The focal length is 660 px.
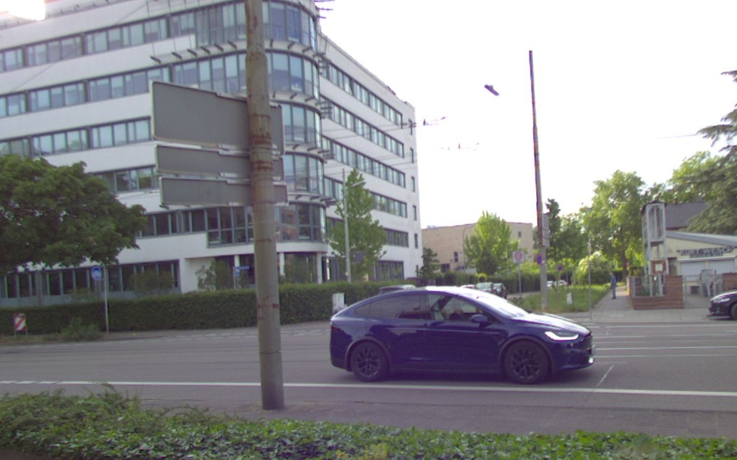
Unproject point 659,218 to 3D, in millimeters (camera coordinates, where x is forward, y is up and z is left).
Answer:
(29982, 515, -13495)

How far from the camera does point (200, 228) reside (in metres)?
43.6

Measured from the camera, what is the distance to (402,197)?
69851mm

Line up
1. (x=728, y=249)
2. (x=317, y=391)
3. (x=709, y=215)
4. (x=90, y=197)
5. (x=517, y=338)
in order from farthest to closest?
(x=709, y=215) → (x=728, y=249) → (x=90, y=197) → (x=317, y=391) → (x=517, y=338)

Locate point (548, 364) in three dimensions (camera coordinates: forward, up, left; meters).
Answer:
(11.01, -2.24, -3.08)

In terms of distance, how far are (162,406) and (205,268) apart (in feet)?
111

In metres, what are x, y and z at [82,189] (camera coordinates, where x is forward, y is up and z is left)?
(32.06, 1.78, 13.37)

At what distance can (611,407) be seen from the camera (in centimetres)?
868

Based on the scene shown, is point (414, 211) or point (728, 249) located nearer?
point (728, 249)

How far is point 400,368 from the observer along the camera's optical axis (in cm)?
1179

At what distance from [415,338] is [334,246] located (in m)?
30.9

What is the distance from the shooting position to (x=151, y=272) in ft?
137

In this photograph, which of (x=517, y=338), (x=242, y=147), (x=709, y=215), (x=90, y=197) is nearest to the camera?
(x=242, y=147)

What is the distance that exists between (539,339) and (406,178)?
6126 cm

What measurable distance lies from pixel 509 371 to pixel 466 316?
3.92 feet

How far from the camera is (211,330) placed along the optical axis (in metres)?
32.8

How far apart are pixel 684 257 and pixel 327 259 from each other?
83.5 ft

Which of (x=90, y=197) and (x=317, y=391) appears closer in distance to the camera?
(x=317, y=391)

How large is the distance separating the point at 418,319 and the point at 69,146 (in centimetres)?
4123

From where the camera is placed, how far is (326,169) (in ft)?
172

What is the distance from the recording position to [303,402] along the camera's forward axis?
32.9 ft

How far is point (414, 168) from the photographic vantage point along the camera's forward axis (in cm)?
7510

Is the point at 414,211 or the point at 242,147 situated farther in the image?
the point at 414,211
